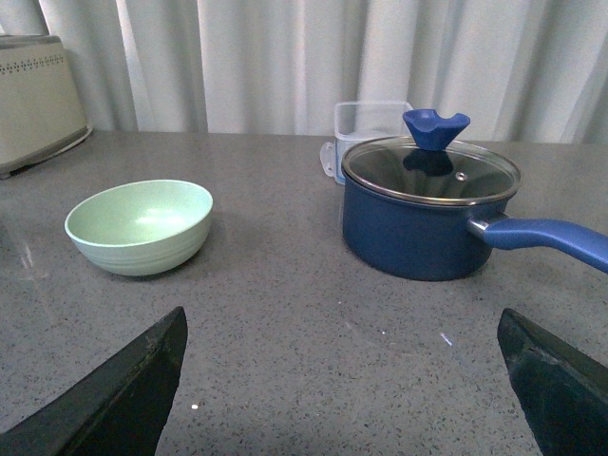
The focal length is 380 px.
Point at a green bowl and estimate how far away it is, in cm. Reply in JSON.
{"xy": [142, 226], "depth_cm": 42.4}
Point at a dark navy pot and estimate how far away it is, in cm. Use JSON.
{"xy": [427, 213], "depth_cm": 31.6}
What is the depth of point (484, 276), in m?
0.369
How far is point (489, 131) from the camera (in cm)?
73.9
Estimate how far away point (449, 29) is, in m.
0.667
